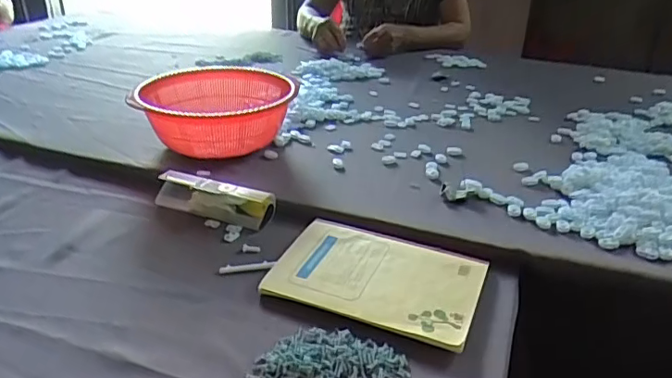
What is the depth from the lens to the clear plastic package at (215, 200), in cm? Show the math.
Edge pixels: (158, 178), (276, 207)
Physical size parallel to the image plane ≈ 15.4 cm
Size in pixels = √((276 − 158)² + (207 − 178)²) = 122 px
Focal length ≈ 540 px
Distance from the camera = focal length × physical size / size in pixels = 540 × 15.4 / 122 = 68.2 cm
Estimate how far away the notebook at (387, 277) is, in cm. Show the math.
Edge pixels: (285, 250), (476, 309)
Physical size parallel to the image plane ≈ 20.9 cm
Size in pixels = √((476 − 285)² + (309 − 250)²) = 200 px
Distance from the camera = focal length × physical size / size in pixels = 540 × 20.9 / 200 = 56.4 cm
